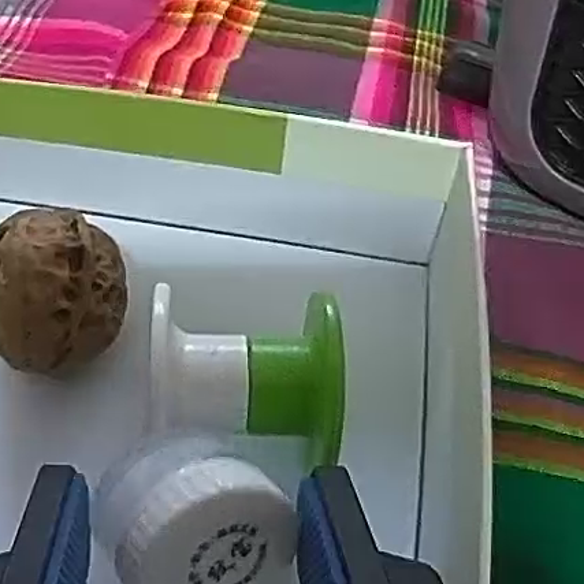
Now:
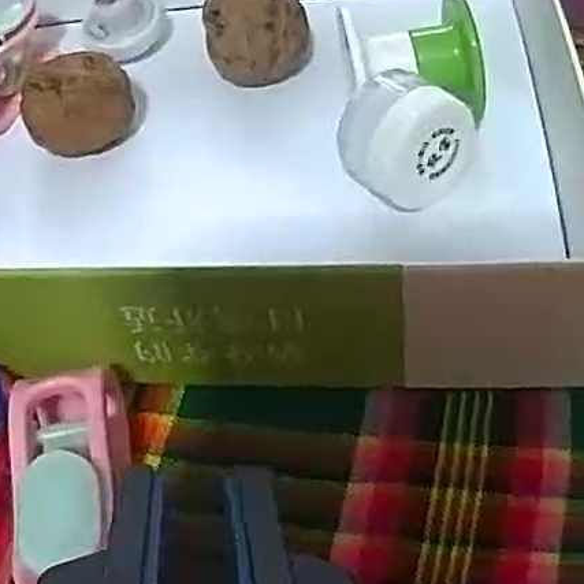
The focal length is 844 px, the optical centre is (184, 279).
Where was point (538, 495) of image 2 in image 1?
out of view
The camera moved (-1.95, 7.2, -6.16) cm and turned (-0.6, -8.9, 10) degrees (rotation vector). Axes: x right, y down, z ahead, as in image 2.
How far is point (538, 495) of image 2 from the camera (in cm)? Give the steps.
Same point in image 1: out of view, so can't triangulate
Estimated depth ≈ 13.5 cm
